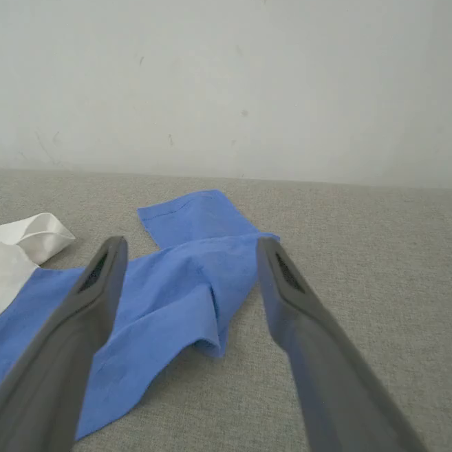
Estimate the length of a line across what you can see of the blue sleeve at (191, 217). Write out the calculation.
Real span ≈ 10.1 cm
Endpoints: (144, 226), (238, 210)
Apparent span = √((238 − 144)² + (226 − 210)²) = 95 px
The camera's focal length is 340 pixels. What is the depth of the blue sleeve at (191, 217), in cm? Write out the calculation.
Distance from the camera = focal length × real span / apparent span = 340 × 10.1 / 95 = 36.1 cm
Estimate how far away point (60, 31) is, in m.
0.512
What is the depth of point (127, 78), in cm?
53.2
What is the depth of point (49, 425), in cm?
5.8
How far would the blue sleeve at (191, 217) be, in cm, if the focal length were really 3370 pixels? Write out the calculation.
Distance from the camera = focal length × real span / apparent span = 3370 × 10.1 / 95 = 358.3 cm
